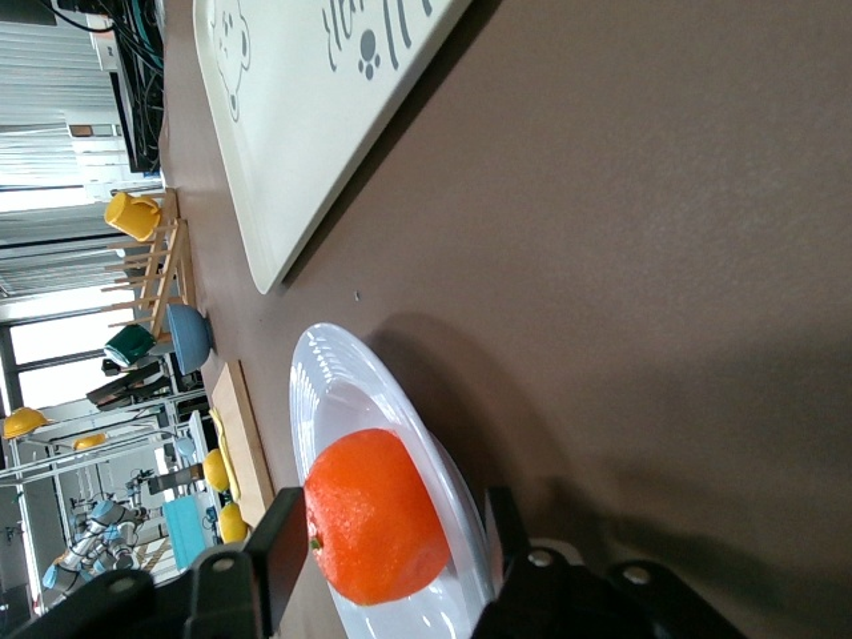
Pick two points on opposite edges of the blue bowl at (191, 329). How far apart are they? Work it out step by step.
Actual span ≈ 11.7 cm
Edges: (185, 304), (199, 368)
Span in pixels = √((199 − 185)² + (368 − 304)²) = 66 px
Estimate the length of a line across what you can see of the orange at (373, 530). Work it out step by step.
Actual span ≈ 6.5 cm
Edges: (334, 444), (404, 597)
Span in pixels = √((404 − 334)² + (597 − 444)²) = 168 px
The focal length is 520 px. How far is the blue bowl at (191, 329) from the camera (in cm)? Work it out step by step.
Distance from the camera = focal length × actual span ÷ span in pixels = 520 × 11.7 ÷ 66 = 92.2 cm
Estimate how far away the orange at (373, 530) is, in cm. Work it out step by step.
Distance from the camera = focal length × actual span ÷ span in pixels = 520 × 6.5 ÷ 168 = 20.1 cm
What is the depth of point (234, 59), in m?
0.401
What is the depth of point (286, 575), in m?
0.139
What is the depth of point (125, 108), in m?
1.156
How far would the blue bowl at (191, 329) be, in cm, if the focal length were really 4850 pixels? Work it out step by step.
Distance from the camera = focal length × actual span ÷ span in pixels = 4850 × 11.7 ÷ 66 = 859.8 cm
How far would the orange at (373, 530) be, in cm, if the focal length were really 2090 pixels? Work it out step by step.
Distance from the camera = focal length × actual span ÷ span in pixels = 2090 × 6.5 ÷ 168 = 80.9 cm
